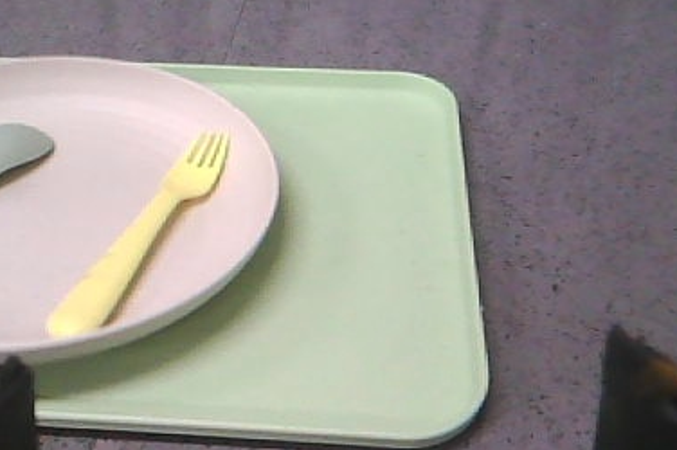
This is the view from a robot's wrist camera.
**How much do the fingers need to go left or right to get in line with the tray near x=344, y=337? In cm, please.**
1.7 cm right, more or less.

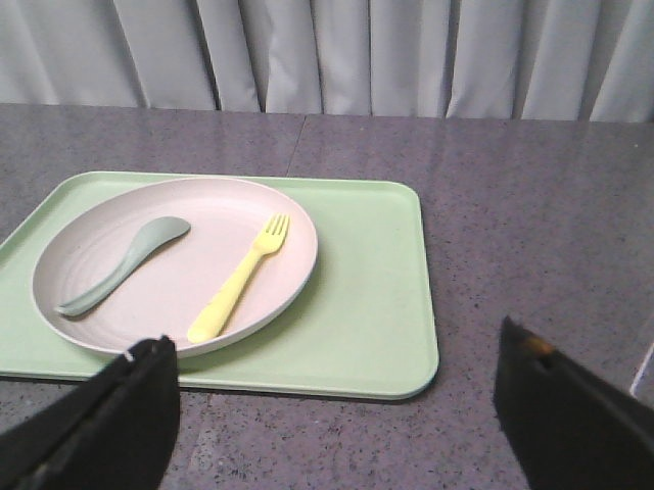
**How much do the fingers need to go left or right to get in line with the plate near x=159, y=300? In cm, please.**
13.7 cm left, more or less.

